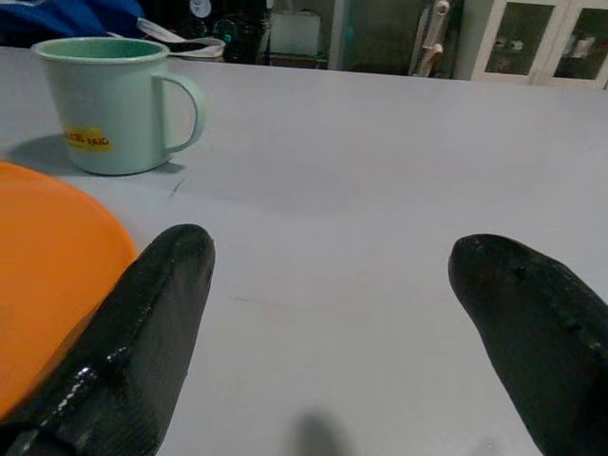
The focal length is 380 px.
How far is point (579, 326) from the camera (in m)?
0.062
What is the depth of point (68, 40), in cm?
27.3
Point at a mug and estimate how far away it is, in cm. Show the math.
Location: (114, 104)
Opposite edges: (60, 118), (181, 76)
Apparent span = √((181 - 60)² + (118 - 76)²) = 128 px
Real span ≈ 8.6 cm
Depth = focal length × real span / apparent span = 380 × 8.6 / 128 = 25.5 cm
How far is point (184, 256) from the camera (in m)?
0.083
